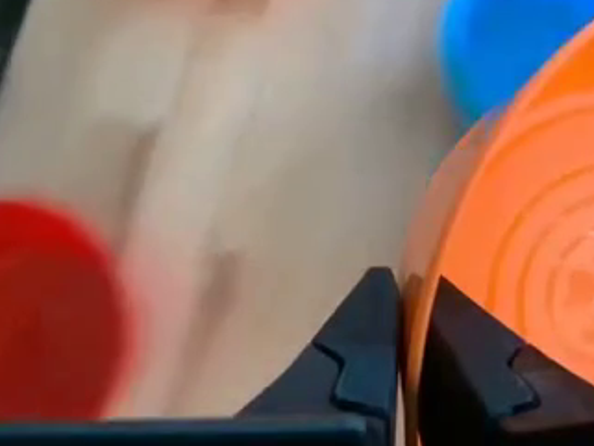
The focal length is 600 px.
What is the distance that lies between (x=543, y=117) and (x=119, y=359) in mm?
231

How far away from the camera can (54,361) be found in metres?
0.296

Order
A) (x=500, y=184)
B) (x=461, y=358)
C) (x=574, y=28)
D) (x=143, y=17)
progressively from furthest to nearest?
1. (x=143, y=17)
2. (x=574, y=28)
3. (x=500, y=184)
4. (x=461, y=358)

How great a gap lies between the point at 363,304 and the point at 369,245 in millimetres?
204

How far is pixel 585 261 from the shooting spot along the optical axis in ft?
0.429

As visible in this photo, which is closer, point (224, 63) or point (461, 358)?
point (461, 358)

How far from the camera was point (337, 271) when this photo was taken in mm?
289

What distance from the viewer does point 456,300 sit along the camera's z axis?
0.289 feet

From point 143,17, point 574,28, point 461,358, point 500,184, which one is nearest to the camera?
point 461,358

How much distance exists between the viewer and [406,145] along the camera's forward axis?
0.295 metres

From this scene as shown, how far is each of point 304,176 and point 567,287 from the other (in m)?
0.181

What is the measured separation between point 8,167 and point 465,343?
30.2 cm

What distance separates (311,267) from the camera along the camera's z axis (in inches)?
11.45

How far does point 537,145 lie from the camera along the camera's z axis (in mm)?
123

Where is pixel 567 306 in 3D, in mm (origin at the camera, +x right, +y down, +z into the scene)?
(62, 19, 133)

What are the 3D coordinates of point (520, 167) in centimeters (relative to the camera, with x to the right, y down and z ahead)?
(4.8, -1.2, 12.4)

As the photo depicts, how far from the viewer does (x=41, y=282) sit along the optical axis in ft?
0.994

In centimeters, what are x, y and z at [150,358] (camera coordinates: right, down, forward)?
(-6.8, 6.3, 29.4)

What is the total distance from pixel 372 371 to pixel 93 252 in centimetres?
24.6

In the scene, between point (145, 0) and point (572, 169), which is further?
point (145, 0)

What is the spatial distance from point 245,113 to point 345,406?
0.261 metres

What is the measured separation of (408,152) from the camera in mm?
294
